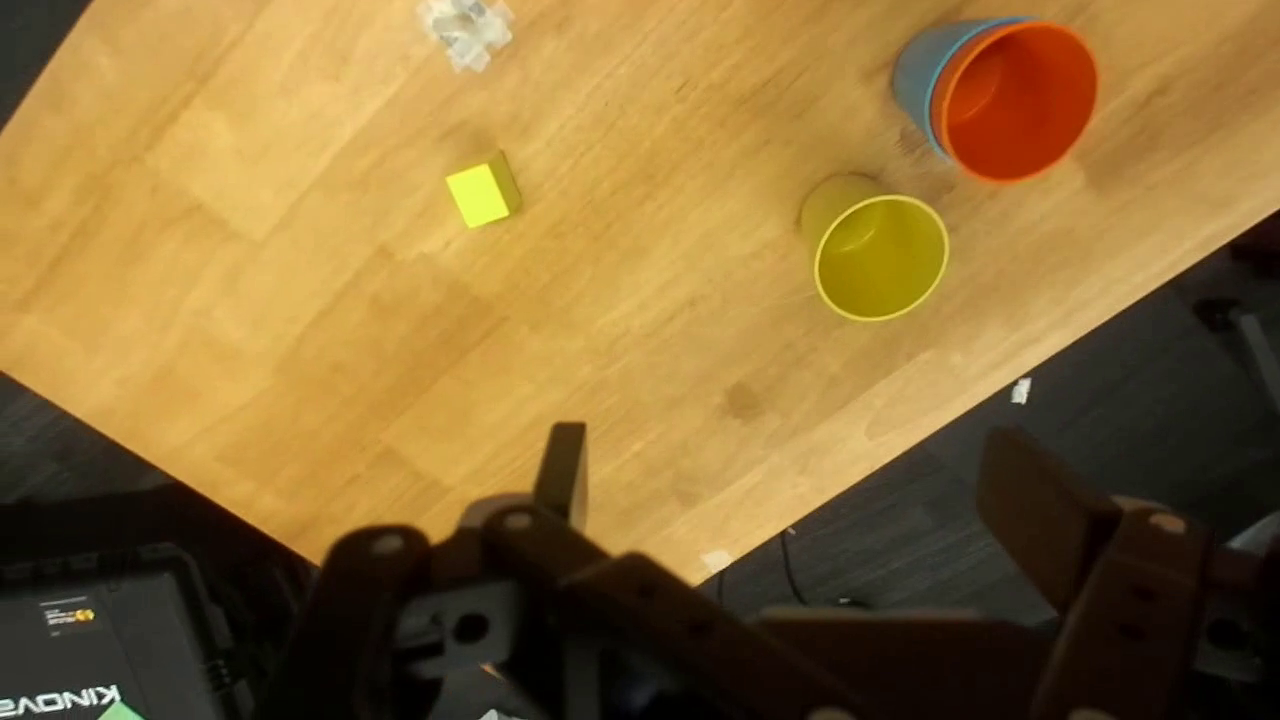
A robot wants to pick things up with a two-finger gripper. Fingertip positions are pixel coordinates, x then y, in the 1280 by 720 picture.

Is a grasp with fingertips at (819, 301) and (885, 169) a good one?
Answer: Yes

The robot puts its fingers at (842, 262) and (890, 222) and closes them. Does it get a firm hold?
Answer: No

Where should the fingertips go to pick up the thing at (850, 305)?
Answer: [[807, 290], [929, 191]]

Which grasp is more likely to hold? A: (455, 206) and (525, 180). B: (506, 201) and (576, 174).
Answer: A

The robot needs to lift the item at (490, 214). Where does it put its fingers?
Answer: [[446, 197], [525, 171]]

